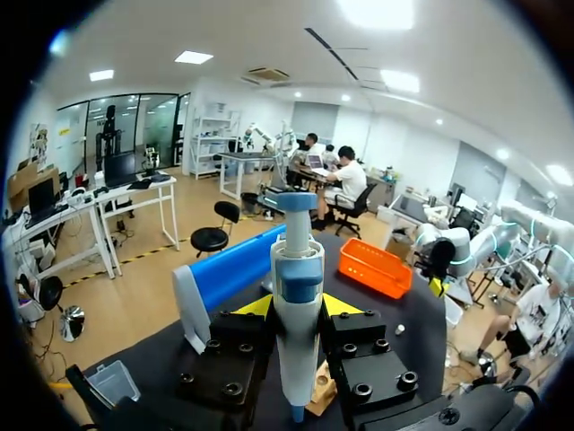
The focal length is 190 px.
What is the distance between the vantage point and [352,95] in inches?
140.95

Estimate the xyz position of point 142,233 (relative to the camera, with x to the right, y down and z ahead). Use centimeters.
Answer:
(-188.1, 9.9, 176.3)

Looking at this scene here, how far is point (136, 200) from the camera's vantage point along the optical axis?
7.846 ft

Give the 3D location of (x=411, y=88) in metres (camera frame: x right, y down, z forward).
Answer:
(1.887, -2.243, 2.094)

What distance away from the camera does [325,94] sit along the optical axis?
13.291ft

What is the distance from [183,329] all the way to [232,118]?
5.10m

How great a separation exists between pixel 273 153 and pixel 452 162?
15.047ft

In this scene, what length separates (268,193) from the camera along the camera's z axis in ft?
9.53

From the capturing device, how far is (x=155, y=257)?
150.9 cm

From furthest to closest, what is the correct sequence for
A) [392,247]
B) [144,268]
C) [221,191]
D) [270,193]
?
[221,191] > [270,193] > [392,247] > [144,268]

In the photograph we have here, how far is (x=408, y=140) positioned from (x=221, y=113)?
4847mm

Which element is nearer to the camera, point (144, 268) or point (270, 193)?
point (144, 268)

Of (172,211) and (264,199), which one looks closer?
(172,211)

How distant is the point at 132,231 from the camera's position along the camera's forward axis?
1.73 m

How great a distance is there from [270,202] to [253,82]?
3.21m

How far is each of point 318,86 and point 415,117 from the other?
244.0 centimetres

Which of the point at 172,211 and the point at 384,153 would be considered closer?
the point at 172,211

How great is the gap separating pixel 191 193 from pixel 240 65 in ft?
8.87

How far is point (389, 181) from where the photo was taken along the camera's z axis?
3568mm

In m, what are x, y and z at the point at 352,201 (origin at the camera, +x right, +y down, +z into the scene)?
(0.743, -0.305, 2.417)

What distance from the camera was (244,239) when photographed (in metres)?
2.15

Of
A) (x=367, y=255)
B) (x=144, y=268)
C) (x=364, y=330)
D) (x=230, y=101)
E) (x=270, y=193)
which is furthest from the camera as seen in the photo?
(x=230, y=101)

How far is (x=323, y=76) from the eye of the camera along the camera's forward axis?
2.95 meters
